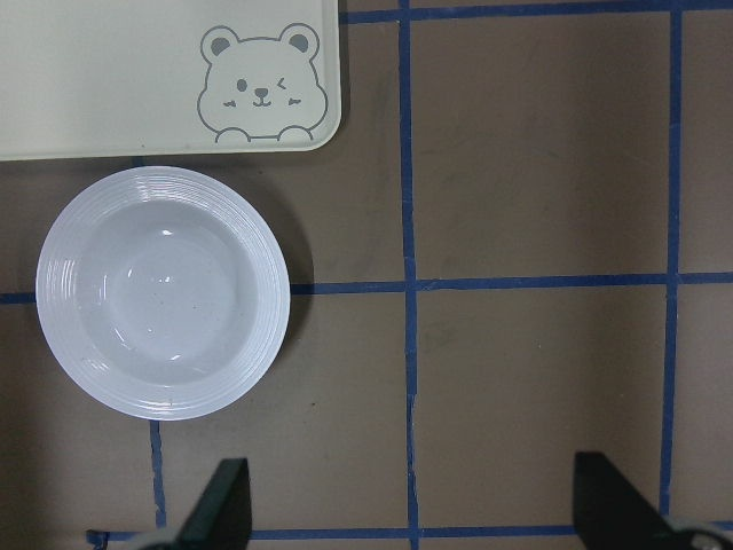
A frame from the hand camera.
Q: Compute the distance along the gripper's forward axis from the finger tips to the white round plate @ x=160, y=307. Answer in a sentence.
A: The white round plate is 33.1 cm ahead.
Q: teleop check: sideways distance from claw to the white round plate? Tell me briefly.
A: 20.5 cm to the left.
